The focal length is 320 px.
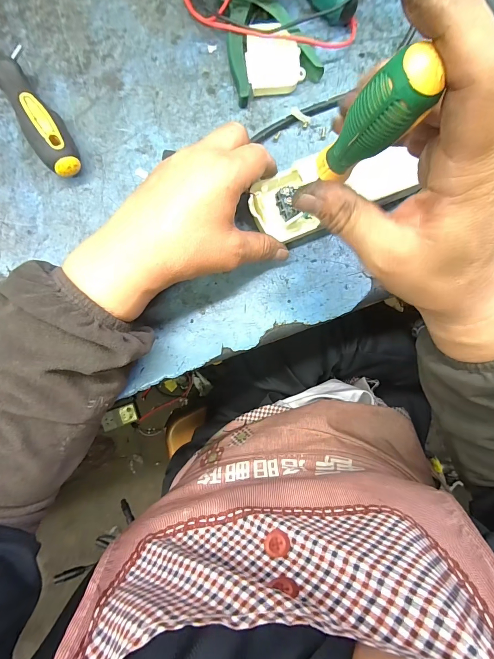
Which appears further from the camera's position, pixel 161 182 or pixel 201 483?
pixel 201 483

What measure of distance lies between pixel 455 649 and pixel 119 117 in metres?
0.425

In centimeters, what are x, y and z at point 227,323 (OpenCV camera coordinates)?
(-1.8, -0.5, 29.7)

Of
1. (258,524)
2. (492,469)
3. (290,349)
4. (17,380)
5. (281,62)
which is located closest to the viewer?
(17,380)

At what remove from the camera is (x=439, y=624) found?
142 millimetres

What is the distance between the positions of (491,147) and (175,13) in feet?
1.111

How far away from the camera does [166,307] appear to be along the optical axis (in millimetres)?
294

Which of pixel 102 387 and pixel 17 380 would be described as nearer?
pixel 17 380

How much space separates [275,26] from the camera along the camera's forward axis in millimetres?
300

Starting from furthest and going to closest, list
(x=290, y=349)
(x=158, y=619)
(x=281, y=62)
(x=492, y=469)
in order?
1. (x=290, y=349)
2. (x=281, y=62)
3. (x=492, y=469)
4. (x=158, y=619)

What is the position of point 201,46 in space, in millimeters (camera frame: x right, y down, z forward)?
(-44, -275, 312)

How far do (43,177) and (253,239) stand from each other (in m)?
0.205

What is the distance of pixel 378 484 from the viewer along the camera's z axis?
0.255m

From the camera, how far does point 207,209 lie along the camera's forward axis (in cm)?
21.9

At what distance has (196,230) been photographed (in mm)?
219

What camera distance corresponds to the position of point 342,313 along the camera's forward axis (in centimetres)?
30.5

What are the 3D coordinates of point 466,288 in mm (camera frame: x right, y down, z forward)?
(124, -23, 182)

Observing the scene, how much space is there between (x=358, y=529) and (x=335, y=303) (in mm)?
183

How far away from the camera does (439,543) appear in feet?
0.654

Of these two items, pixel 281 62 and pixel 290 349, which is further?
pixel 290 349

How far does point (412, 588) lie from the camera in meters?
0.156

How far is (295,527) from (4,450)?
19.0cm

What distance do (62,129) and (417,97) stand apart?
0.899ft
